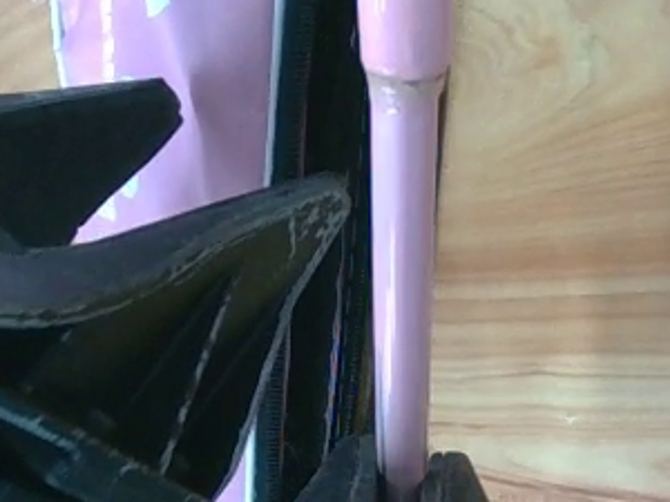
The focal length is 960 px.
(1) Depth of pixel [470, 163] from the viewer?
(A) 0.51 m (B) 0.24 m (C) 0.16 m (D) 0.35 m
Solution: B
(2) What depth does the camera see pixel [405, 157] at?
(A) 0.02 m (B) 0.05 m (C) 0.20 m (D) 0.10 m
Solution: D
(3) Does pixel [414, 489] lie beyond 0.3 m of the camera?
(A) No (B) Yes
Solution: A
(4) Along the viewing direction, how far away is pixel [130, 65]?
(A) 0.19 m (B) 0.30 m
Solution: B
